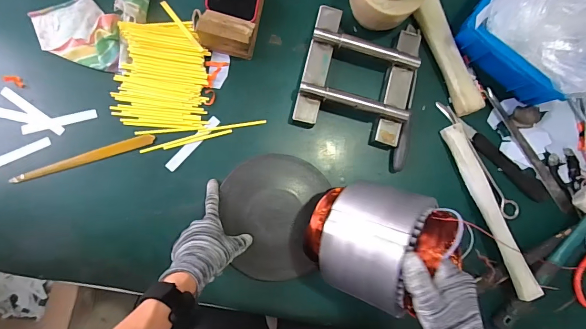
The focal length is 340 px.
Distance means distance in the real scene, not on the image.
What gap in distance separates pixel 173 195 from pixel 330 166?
0.834ft

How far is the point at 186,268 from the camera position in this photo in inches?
15.55

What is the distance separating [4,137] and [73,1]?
237 mm

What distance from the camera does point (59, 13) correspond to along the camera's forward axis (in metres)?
0.533

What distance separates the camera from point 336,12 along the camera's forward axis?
56.1 cm

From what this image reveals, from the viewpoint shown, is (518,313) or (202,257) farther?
(518,313)

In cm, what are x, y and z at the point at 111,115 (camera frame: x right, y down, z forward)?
(-28.2, -7.6, 52.9)

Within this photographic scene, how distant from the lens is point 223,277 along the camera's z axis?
50.3 centimetres

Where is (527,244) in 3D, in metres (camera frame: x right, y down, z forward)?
(0.390, 0.134, 0.568)

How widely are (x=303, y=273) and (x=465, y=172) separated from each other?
12.29 inches

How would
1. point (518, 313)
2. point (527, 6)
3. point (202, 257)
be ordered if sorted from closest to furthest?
point (202, 257) → point (527, 6) → point (518, 313)

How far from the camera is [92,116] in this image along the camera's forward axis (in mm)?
529

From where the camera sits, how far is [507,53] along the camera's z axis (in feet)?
1.709

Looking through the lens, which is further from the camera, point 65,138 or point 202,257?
point 65,138

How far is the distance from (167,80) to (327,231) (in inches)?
13.52

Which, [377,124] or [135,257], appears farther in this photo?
[377,124]

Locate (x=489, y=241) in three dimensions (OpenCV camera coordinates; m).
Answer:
(0.321, 0.126, 0.556)

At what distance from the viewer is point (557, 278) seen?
0.551 m

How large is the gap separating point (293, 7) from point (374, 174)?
1.021ft

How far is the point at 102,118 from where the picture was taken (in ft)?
1.735

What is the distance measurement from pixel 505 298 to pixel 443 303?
285mm

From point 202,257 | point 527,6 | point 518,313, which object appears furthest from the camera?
point 518,313

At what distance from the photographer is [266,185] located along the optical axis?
54.2 centimetres
